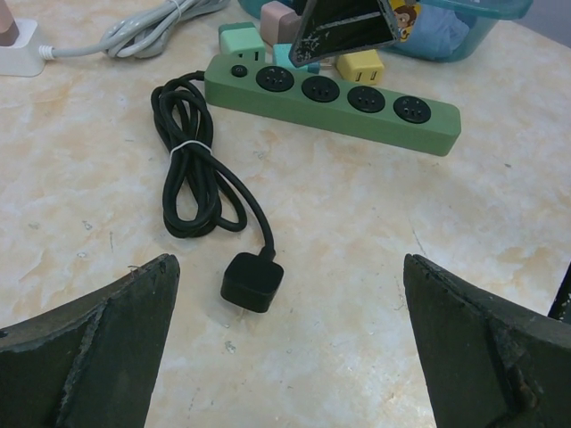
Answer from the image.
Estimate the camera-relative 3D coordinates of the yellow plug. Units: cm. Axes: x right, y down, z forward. [7.2, -15.8, 40.6]
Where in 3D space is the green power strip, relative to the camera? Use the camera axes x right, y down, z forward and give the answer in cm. [10.2, -8.8, 36.0]
